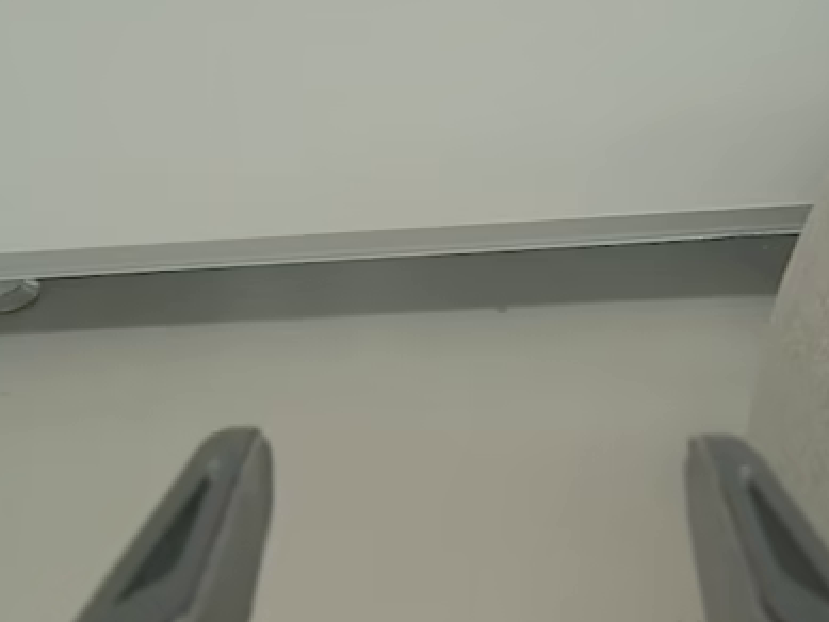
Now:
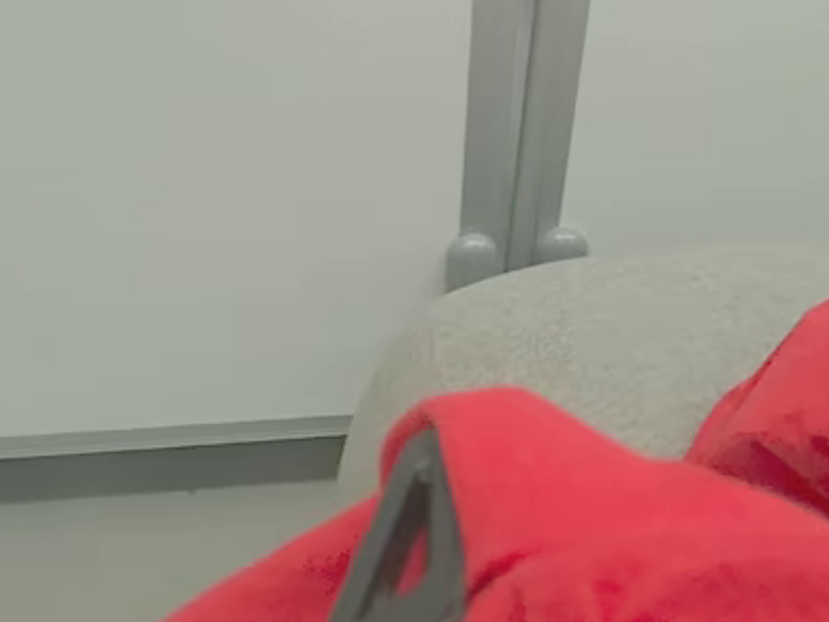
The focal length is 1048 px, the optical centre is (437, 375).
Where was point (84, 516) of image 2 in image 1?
[377, 338]
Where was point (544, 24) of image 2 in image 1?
out of view
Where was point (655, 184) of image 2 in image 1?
out of view
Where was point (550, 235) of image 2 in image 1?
out of view
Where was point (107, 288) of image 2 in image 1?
[401, 28]
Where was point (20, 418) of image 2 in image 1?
[295, 213]
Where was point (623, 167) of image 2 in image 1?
out of view
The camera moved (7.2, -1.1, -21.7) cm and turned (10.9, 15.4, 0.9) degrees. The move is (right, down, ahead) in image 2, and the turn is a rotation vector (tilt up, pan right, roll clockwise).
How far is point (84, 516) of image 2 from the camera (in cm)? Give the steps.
In image 1: (377, 338)
Lens distortion: small
Without the rotation = (377, 338) rotated by (-10.9, -15.4, -0.9) degrees = (80, 547)
Parallax in y = 547 - 516 = 31 px
Pixels from centre = 547 - 375 = 172 px
Depth = (focal length · move down - pixels from centre · move ahead) / parallax = (1048 · (-1.1) - 172 · (-21.7)) / 31 = (-1152.8 - (-3732.4)) / 31 = 2579.6 / 31 = 83.2 cm
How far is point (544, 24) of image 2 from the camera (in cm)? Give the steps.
In image 1: out of view, so can't triangulate
Depth by eye ≈ 72.2 cm
